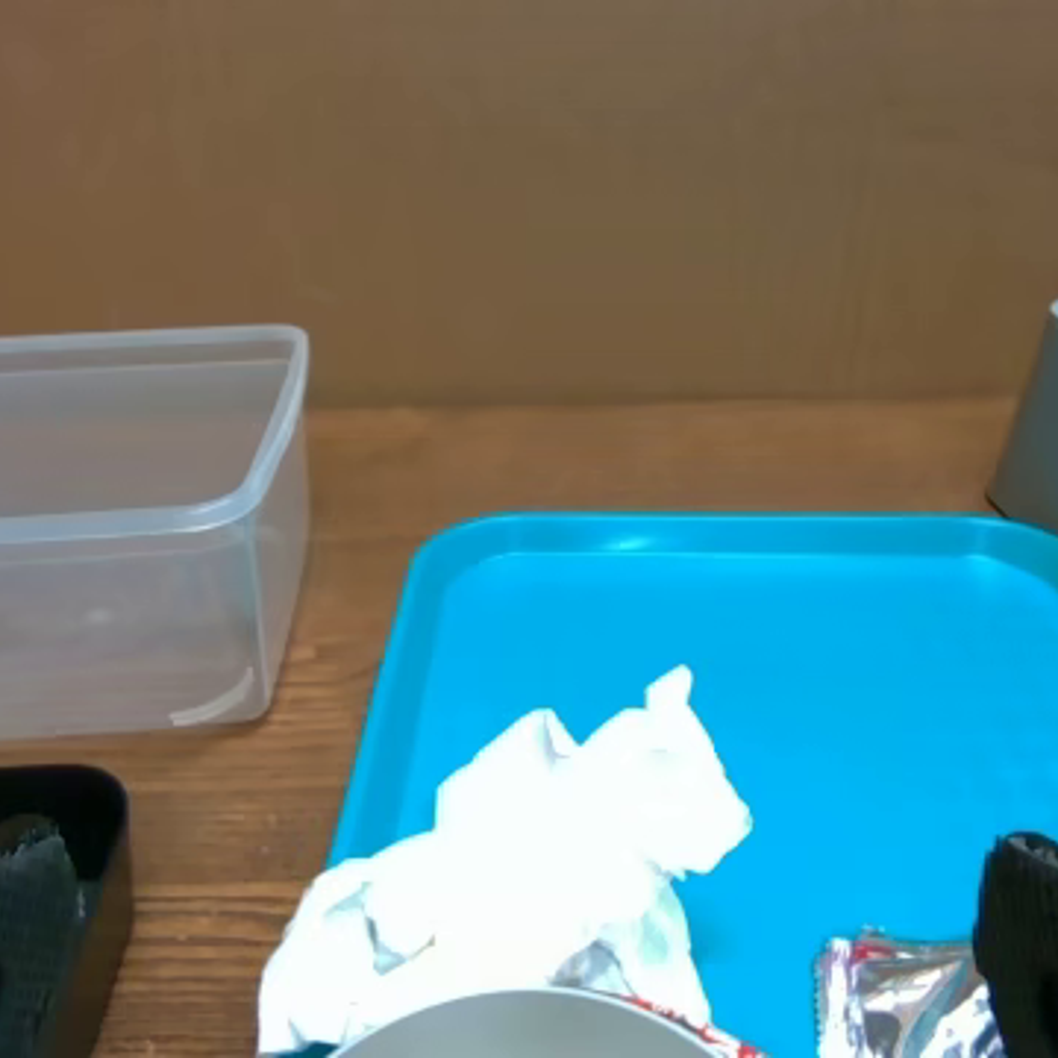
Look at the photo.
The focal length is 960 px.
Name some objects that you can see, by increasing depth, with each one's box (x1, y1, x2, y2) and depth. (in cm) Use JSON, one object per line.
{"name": "white crumpled tissue", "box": [259, 667, 749, 1055], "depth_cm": 24.5}
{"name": "silver foil wrapper", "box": [817, 929, 1005, 1058], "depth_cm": 25.3}

